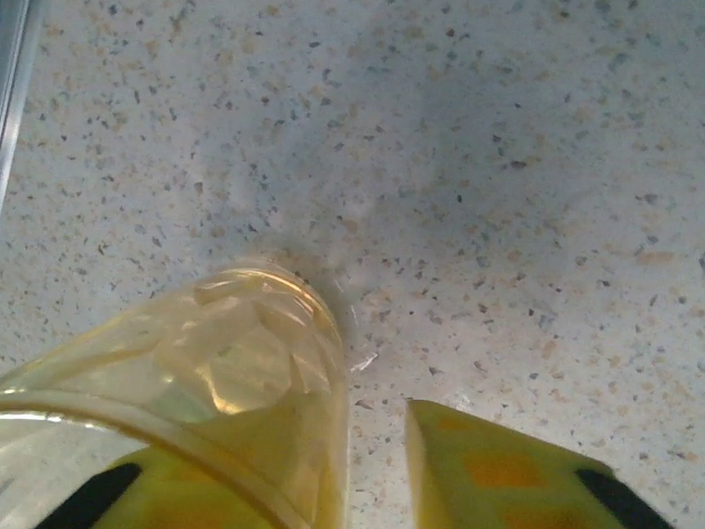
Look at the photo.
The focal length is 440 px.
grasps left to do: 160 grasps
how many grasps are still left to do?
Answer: 160 grasps
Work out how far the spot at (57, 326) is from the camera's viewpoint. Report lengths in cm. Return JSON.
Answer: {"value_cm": 15.9}
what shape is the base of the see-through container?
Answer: round
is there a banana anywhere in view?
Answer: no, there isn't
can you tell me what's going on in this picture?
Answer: a clear, amber-tinted plastic cup is tipped near two yellow-green gripper fingers above a pale speckled surface.
